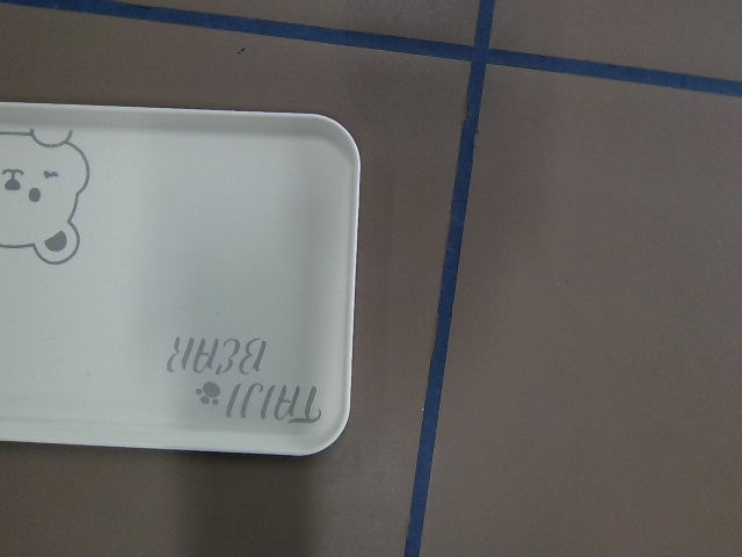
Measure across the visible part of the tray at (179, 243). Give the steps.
Physical span ≈ 22.6 cm
Edges: (168, 448), (180, 110)
Span in the image = √((180 − 168)² + (448 − 110)²) = 338 px
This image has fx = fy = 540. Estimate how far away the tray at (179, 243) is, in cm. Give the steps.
Distance from the camera = focal length × physical span ÷ span in the image = 540 × 22.6 ÷ 338 = 36.1 cm
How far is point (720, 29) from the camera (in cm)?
35.8
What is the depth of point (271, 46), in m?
0.360
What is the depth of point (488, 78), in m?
0.359
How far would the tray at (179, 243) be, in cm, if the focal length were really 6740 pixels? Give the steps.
Distance from the camera = focal length × physical span ÷ span in the image = 6740 × 22.6 ÷ 338 = 450.7 cm
